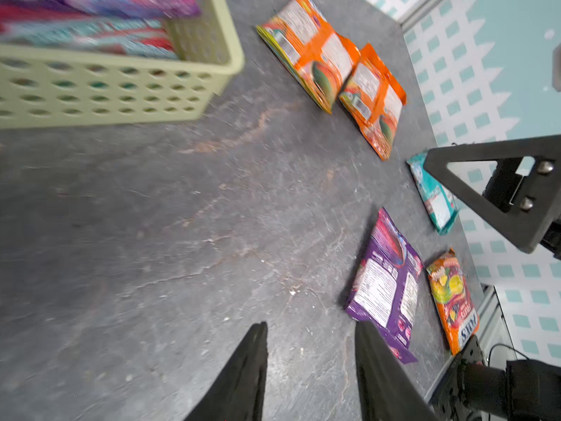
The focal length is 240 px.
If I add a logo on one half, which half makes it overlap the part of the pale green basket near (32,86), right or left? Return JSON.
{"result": "left"}
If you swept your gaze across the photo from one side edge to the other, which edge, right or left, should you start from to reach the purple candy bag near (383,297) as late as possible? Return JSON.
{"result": "left"}
